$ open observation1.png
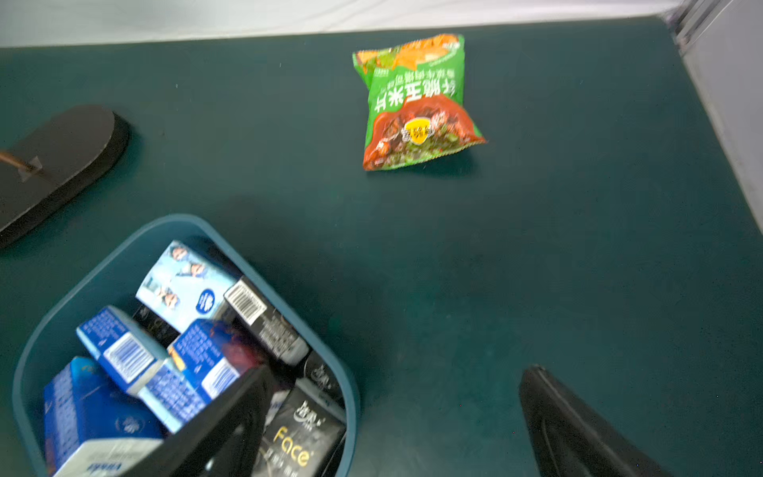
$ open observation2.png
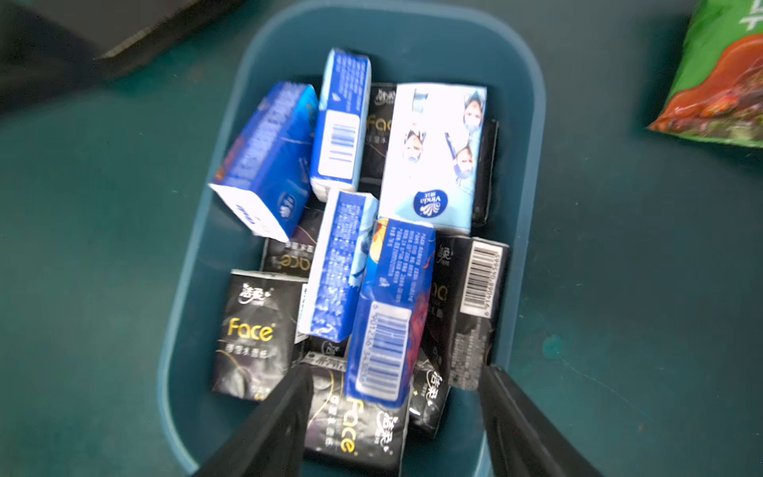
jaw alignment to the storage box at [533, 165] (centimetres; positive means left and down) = -7.1, -5.8
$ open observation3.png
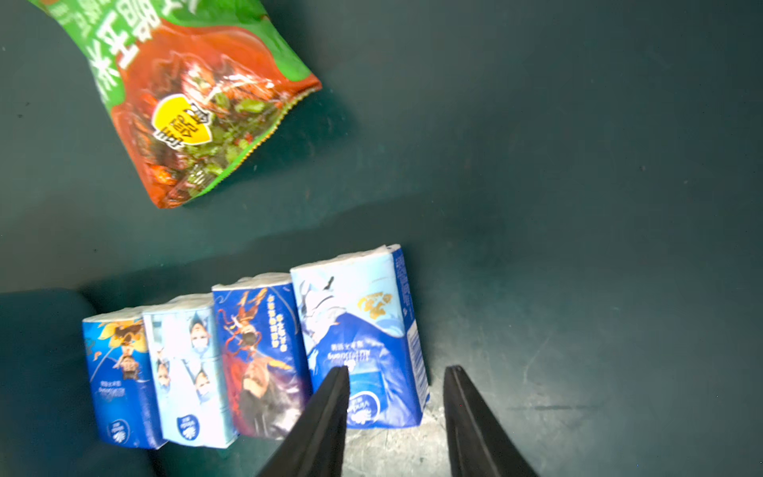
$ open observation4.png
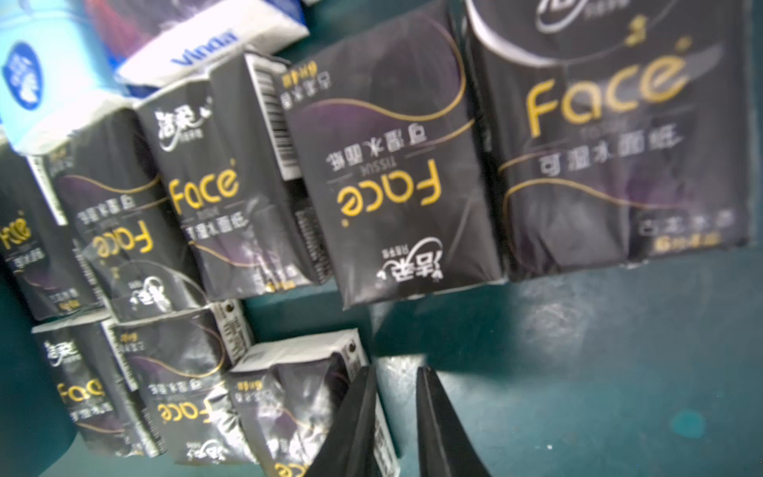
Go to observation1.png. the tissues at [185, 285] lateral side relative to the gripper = left
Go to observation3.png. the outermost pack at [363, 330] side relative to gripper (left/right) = left
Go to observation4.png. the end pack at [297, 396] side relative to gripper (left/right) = left
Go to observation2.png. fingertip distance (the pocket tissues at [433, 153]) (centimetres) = 11.0
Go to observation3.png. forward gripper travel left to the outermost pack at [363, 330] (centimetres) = 2.7
